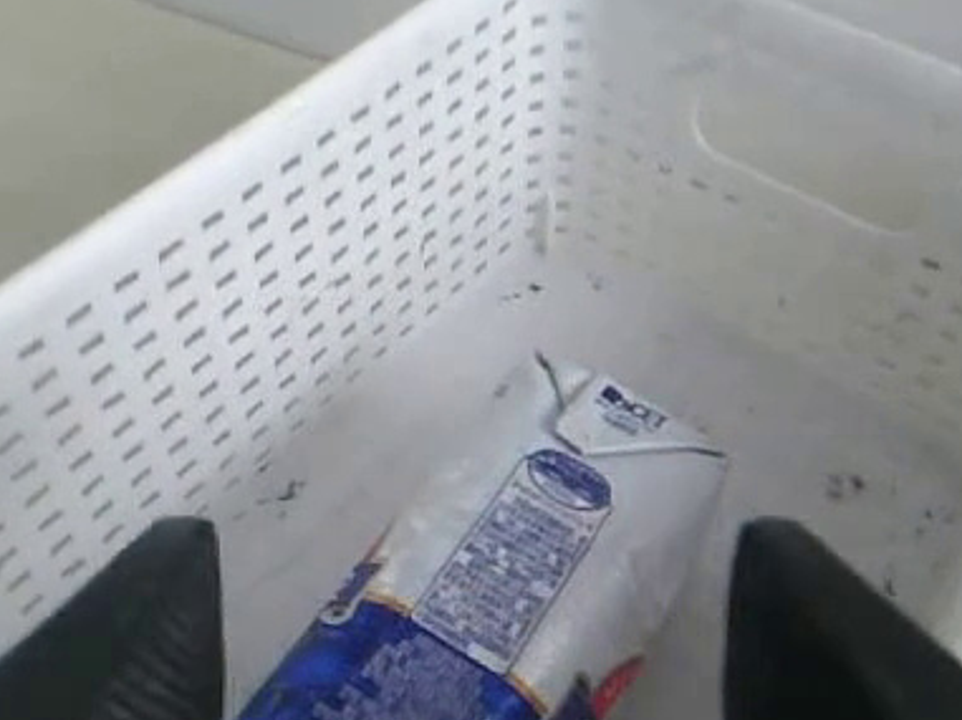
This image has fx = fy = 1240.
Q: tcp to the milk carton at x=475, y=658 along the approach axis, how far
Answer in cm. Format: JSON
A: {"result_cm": 5.9}
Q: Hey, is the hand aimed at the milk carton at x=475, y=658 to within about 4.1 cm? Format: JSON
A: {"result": false}
